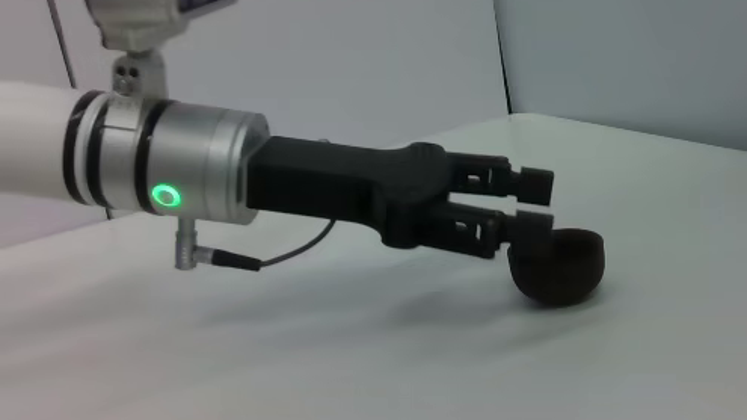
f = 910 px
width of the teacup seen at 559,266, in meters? Maybe 0.048m.
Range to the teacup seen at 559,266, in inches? The teacup seen at 559,266 sits about 18.2in away.
